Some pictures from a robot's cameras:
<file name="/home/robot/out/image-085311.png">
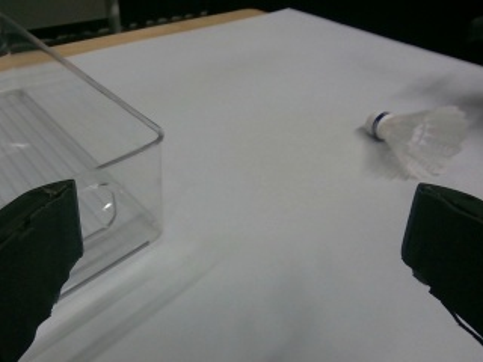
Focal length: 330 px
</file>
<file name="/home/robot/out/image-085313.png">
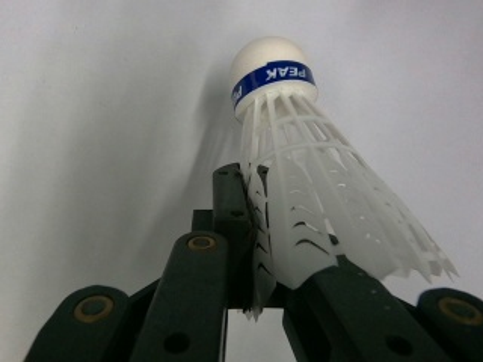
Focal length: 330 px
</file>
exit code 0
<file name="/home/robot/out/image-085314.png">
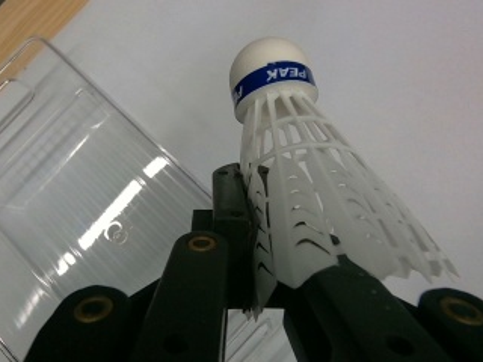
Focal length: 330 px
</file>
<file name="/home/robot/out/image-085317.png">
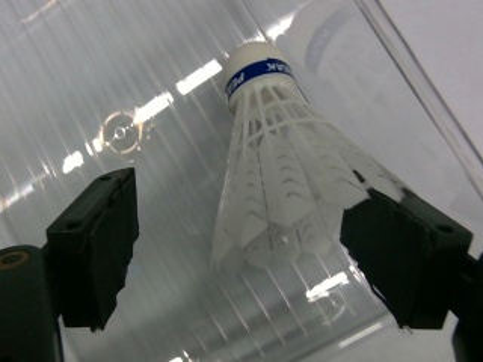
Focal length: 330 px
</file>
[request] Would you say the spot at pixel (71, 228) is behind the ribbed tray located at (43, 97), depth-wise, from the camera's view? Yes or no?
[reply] no
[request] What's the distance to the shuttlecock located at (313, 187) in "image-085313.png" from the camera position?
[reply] roughly 3.1 inches
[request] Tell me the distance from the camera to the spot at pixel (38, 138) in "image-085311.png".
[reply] roughly 10.4 inches
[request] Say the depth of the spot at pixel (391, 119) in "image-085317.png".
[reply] roughly 5.5 inches
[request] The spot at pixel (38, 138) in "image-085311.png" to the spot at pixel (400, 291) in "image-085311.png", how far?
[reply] roughly 11.7 inches
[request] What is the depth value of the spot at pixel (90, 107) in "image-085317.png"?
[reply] roughly 5.7 inches
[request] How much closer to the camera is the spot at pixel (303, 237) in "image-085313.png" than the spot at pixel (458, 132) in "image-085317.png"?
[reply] 2.6 inches
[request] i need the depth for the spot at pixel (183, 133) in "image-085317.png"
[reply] roughly 5.6 inches
